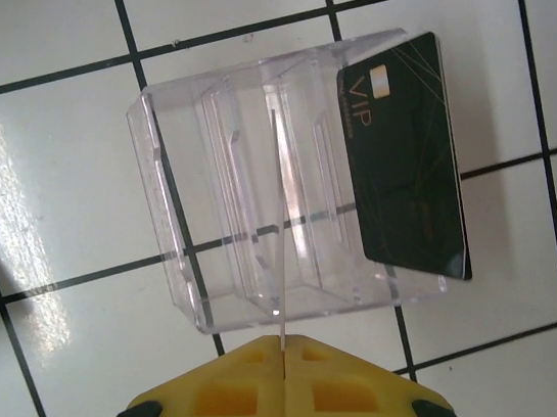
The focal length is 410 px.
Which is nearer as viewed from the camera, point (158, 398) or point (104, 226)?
point (158, 398)

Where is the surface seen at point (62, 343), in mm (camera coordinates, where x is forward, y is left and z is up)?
(208, 113, -71)

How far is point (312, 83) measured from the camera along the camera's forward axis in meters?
0.204

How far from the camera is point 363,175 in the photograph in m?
0.182

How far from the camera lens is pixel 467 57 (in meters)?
0.211

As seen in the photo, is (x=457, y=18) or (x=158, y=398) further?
(x=457, y=18)

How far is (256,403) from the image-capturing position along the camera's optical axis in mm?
67

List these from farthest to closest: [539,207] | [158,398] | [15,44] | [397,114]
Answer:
1. [539,207]
2. [15,44]
3. [397,114]
4. [158,398]

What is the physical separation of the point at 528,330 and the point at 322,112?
174mm

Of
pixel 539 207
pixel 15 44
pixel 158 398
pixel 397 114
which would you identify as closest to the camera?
pixel 158 398

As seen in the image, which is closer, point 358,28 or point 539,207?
point 358,28

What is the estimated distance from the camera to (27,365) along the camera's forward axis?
208 millimetres

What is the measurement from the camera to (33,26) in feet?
0.619

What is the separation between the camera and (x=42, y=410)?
0.211 meters

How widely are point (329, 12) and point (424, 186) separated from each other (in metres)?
0.107

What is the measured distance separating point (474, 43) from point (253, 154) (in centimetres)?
12.9

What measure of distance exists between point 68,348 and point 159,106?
0.134 m

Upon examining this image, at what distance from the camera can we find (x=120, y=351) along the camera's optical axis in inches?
8.33

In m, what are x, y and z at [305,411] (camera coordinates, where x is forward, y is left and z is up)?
(0.060, -0.004, -0.030)

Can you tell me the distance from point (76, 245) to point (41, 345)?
0.057 metres

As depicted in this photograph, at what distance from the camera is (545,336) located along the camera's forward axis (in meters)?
0.235

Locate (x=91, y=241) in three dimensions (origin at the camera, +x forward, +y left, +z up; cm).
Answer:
(20.3, 9.5, -1.7)

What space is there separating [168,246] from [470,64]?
0.604ft
